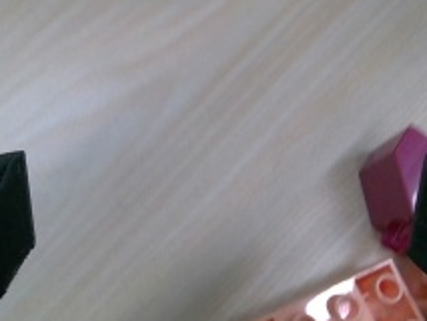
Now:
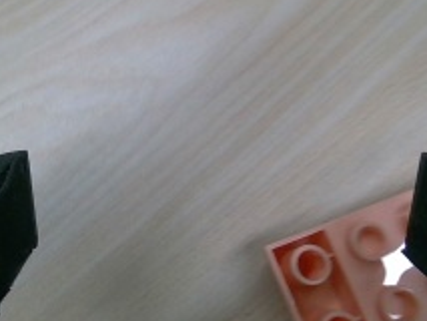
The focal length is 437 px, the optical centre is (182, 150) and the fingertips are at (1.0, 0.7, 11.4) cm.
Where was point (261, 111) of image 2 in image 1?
[159, 190]
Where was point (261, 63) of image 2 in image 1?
[159, 150]
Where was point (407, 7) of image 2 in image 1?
[273, 94]
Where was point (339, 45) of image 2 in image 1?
[220, 130]
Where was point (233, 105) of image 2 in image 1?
[137, 187]
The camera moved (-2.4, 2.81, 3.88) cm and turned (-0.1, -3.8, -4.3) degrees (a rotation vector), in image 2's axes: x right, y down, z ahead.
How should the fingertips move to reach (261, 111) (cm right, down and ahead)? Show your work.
Same point in image 1: (159, 190)
Lens distortion: small
With the camera's turn undone = (159, 190) rotated by (0.1, 3.8, 4.3) degrees = (185, 188)
Disparity in y = 188 − 111 = 77 px
Pixels from centre = 188 − 150 = 38 px
Depth = (focal length × move down − pixels from centre × move ahead) / disparity = (437 × 2.81 − 38 × 3.88) / 77 = (1227.97 − 147.44) / 77 = 1080.53 / 77 = 14.0 cm
Right of the camera = (x − centre x) × depth / focal length = (261 − 182) × 14.0 / 437 = 2.5 cm
Down from the camera = (y − centre y) × depth / focal length = (111 − 150) × 14.0 / 437 = -1.2 cm
From the fingertips = (right, down, depth) − fingertips = (2.5, -1.2, 14.0) − (1.0, 0.7, 11.4) = (1.5, -1.9, 2.6) cm
Would closing now pinch that exact spot? no
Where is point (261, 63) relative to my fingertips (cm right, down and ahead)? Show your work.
Same point in image 1: (159, 150)
Lens distortion: small
With the camera's turn undone = (159, 150) rotated by (0.1, 3.8, 4.3) degrees = (188, 149)
Disparity in y = 149 − 63 = 86 px
Pixels from centre = 149 − 150 = -1 px
Depth = (focal length × move down − pixels from centre × move ahead) / disparity = (437 × 2.81 − (-1) × 3.88) / 86 = (1227.97 − (-3.88)) / 86 = 1231.85 / 86 = 14.3 cm
Right of the camera = (x − centre x) × depth / focal length = (261 − 182) × 14.3 / 437 = 2.6 cm
Down from the camera = (y − centre y) × depth / focal length = (63 − 150) × 14.3 / 437 = -2.8 cm
From the fingertips = (right, down, depth) − fingertips = (2.6, -2.8, 14.3) − (1.0, 0.7, 11.4) = (1.6, -3.5, 2.9) cm
Would closing now pinch that exact spot? no
